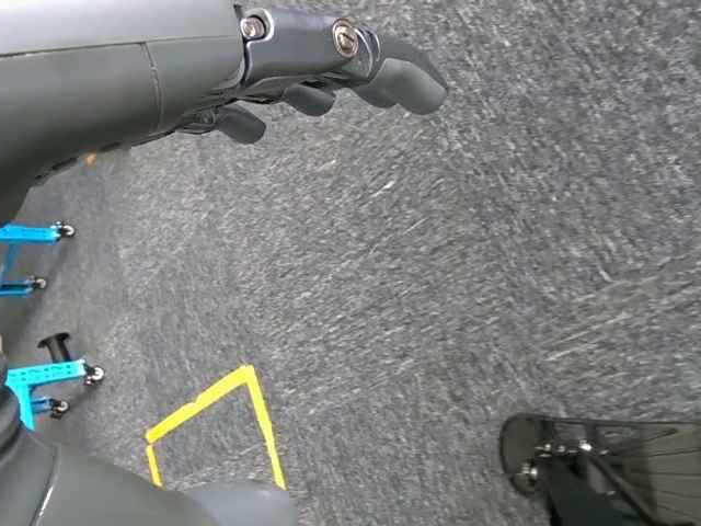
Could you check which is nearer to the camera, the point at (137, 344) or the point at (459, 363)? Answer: The point at (459, 363)
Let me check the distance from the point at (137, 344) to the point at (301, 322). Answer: Approximately 72.0 cm
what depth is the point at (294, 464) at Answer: Approximately 89.8 cm
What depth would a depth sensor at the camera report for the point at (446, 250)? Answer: Approximately 71.1 cm
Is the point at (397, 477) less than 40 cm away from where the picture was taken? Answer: No
